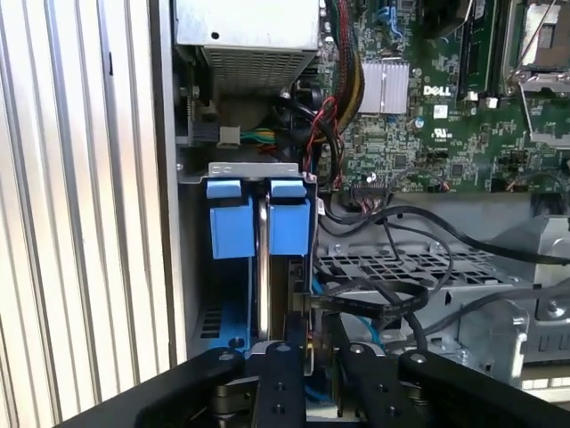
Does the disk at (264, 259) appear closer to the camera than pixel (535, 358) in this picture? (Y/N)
Y.
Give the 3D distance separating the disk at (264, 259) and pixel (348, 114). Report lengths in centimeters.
12.5 centimeters.
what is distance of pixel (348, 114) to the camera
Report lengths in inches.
9.8 inches.
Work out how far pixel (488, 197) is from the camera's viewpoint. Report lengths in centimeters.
35.7 centimeters.
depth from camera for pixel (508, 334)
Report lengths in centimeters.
21.7 centimeters.
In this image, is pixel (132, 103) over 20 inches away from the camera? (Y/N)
N.
